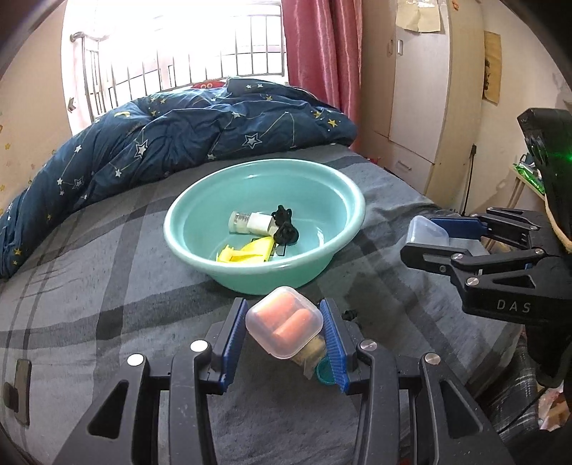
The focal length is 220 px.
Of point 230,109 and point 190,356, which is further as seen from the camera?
point 230,109

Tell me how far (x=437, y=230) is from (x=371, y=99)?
134.0 cm

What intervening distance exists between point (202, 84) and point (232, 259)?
1779 mm

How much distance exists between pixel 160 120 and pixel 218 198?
1.297 feet

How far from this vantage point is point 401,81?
0.784 meters

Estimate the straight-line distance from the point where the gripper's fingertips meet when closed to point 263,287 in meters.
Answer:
0.121

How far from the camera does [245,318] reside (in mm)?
109

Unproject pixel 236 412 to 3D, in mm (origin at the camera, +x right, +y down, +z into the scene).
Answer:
(-45, 162, 169)

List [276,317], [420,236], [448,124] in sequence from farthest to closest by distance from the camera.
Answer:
[448,124] > [420,236] > [276,317]

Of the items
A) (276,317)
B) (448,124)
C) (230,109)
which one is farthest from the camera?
(448,124)

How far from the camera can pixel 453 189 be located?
3.310ft

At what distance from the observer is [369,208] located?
1.317 ft

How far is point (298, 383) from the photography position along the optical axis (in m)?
0.192

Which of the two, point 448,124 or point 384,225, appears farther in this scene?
point 448,124

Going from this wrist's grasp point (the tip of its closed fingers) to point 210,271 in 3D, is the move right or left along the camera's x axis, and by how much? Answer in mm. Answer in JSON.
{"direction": "left", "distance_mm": 66}

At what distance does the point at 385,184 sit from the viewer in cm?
45.4

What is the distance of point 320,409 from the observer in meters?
0.169

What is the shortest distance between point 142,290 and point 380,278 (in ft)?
1.158

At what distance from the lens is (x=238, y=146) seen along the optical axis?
58.4cm

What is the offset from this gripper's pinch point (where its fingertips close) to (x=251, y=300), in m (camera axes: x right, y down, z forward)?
(-0.038, 0.033, 0.142)

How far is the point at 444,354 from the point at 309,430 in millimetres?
176

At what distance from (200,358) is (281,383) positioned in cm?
16.1

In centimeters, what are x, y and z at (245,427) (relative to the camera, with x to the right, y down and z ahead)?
(-3.5, 17.2, 15.7)

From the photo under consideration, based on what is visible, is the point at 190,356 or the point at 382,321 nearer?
the point at 190,356

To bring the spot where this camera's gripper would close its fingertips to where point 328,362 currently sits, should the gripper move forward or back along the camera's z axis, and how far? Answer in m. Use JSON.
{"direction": "forward", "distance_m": 0.074}

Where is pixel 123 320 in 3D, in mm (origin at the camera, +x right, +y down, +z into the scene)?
(-232, 106, 247)

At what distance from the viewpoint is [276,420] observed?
0.163m
